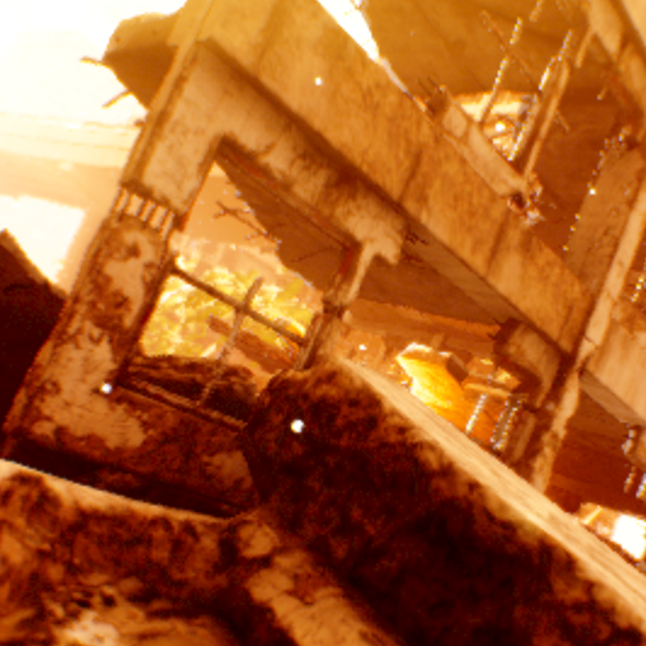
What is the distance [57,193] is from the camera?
7835cm

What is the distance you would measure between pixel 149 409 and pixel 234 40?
86.0 inches

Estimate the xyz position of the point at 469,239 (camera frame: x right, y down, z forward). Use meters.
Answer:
(1.21, -0.66, 6.33)

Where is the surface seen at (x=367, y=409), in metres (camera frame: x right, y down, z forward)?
(0.24, 0.45, 3.90)

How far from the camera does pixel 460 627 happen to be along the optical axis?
3158 millimetres

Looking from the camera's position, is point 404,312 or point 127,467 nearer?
point 127,467

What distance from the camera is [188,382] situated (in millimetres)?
5681

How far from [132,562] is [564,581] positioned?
189 cm

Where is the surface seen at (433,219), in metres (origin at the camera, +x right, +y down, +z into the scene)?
(0.87, -0.76, 6.00)

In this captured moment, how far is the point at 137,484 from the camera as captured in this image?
18.0ft

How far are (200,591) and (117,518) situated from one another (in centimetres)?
50

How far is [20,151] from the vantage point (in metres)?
68.9

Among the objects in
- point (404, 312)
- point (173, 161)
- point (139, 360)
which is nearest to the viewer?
point (173, 161)

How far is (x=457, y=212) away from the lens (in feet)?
20.3

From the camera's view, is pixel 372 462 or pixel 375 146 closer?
pixel 372 462

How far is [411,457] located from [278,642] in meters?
1.02

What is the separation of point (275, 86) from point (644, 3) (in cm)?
461

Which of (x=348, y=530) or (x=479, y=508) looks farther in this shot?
(x=348, y=530)

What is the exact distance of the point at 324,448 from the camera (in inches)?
155

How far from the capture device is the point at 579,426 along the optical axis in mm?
12707

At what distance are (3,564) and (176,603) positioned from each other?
764 millimetres

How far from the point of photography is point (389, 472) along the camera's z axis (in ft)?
12.0

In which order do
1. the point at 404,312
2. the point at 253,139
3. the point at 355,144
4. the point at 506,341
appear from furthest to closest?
1. the point at 404,312
2. the point at 506,341
3. the point at 355,144
4. the point at 253,139
